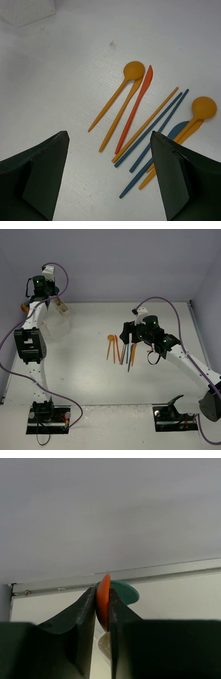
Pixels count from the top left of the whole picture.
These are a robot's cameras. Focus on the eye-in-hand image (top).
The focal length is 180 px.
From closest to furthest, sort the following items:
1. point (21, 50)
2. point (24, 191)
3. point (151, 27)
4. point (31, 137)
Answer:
point (24, 191) < point (151, 27) < point (31, 137) < point (21, 50)

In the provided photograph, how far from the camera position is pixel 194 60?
1.129ft

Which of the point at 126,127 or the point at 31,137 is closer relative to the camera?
the point at 126,127

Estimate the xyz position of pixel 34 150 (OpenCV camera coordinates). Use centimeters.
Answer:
(-4.2, 2.2, 10.0)

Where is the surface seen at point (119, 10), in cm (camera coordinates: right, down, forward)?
(2.1, -22.4, 40.4)

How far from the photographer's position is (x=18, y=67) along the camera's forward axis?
0.448m

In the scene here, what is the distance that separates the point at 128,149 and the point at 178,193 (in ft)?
0.852

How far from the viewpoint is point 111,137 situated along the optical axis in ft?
1.173

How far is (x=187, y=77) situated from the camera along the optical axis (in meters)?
0.342

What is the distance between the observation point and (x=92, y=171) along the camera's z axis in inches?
13.94

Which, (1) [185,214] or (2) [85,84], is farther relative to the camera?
(2) [85,84]

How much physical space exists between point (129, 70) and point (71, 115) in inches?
6.10

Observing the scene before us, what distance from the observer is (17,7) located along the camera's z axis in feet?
1.340

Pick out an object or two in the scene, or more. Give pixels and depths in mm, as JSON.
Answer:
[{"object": "table", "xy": [31, 69], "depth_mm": 436}]

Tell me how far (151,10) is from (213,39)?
0.456ft

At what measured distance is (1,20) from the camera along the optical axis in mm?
494

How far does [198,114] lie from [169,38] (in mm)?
162

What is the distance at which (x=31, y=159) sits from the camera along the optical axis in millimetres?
86
